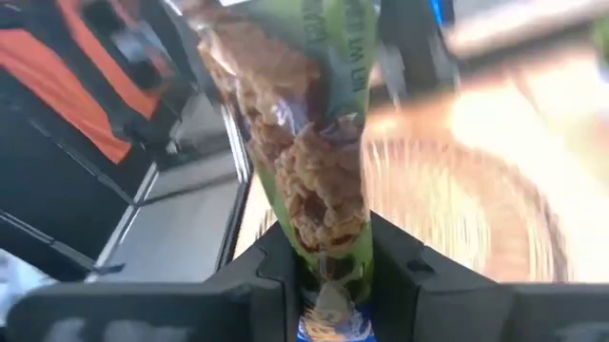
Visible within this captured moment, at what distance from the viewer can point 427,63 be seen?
559 mm

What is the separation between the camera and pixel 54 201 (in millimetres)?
1787

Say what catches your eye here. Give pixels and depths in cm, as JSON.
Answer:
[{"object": "green bar", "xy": [319, 151], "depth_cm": 6.3}]

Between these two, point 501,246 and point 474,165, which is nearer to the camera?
point 501,246

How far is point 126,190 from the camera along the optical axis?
7.624 feet

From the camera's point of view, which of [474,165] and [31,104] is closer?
[474,165]

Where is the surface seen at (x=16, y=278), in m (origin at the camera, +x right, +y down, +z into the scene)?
(-1.415, 0.538, 1.514)

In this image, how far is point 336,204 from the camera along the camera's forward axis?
0.221 ft

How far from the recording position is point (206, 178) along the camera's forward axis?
2.239 m

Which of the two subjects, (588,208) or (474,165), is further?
(474,165)

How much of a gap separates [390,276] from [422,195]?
378 millimetres

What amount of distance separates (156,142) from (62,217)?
157.5cm

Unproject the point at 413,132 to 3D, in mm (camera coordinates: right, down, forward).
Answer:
(188, -64, 524)

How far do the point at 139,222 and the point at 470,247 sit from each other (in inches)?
89.39

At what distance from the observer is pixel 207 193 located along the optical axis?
208.2 cm

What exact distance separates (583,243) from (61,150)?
2.399 meters

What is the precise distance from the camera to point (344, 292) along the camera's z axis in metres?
0.075

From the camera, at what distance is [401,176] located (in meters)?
0.462
